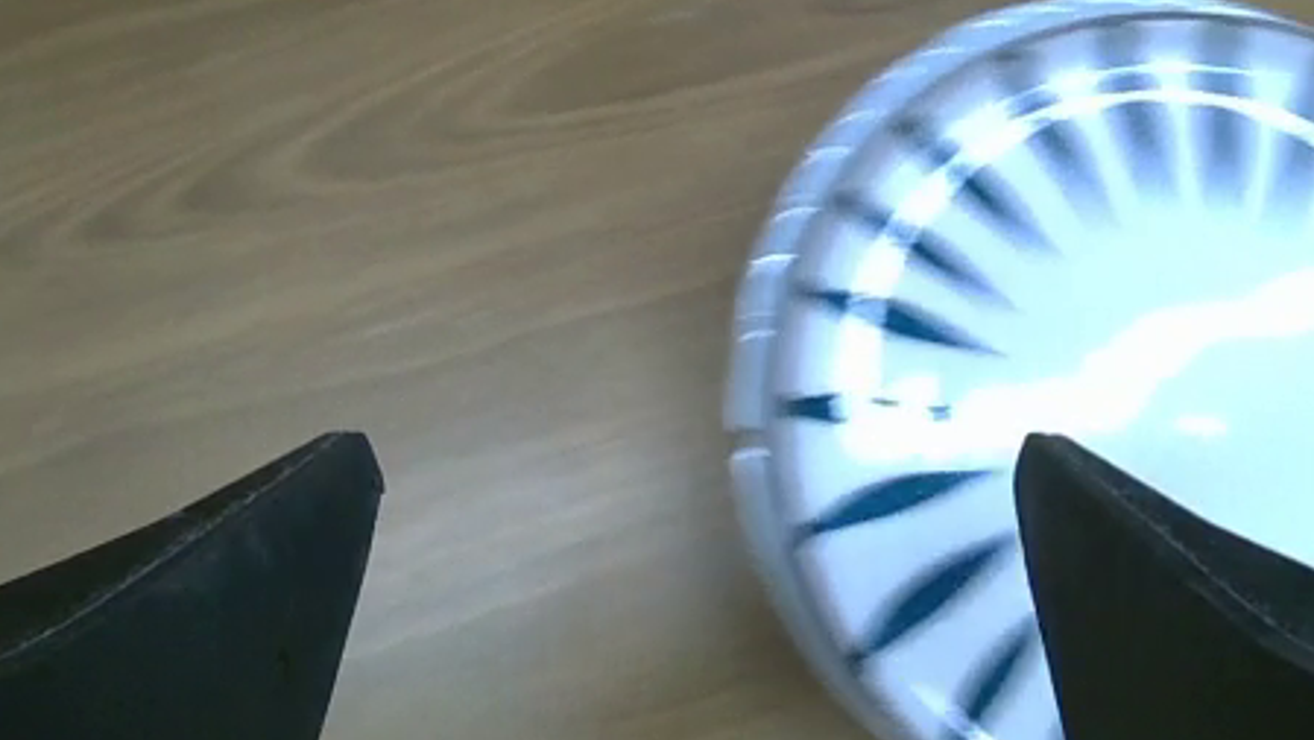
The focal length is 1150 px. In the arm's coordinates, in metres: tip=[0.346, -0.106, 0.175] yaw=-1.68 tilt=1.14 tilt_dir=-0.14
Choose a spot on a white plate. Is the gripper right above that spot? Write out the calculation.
White plate: at (1166, 232)
Spot straight below the gripper: (686, 550)
Error right in the picture ≈ 0.116 m
Error up in the picture ≈ 0.074 m
Picture right, in the arm's axes = (cos(yaw), sin(yaw)) = (cos(-1.68), sin(-1.68)) = (-0.109, -0.994)
Picture up, in the arm's axes = (-sin(yaw), cos(yaw)) = (0.994, -0.109)
Move = error right · picture right + error up · picture up = 0.116 · (-0.109, -0.994) + 0.074 · (0.994, -0.109) = (0.061, -0.123) m
Target = tip + move = (0.346, -0.106) + (0.061, -0.123) = (0.407, -0.229) m
Length of the move = √(0.061² + (-0.123)²) = 0.137 m
Lined up (within 0.02 m)? 0.137 ≥ 0.02, so no
